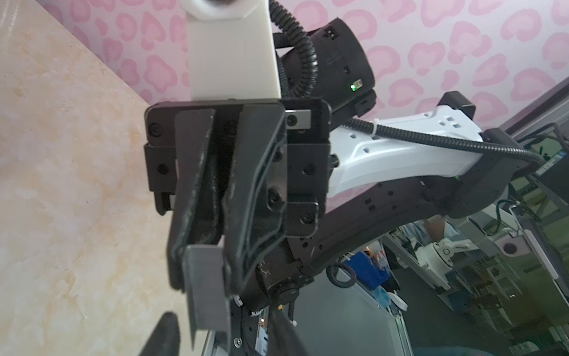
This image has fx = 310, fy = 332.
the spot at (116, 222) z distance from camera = 44.2 cm
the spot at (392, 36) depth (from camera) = 64.9 cm
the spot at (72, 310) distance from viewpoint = 33.5 cm
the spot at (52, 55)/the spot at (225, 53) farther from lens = the spot at (52, 55)
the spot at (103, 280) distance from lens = 38.2 cm
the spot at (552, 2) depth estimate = 61.9 cm
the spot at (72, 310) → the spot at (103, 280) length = 5.2 cm
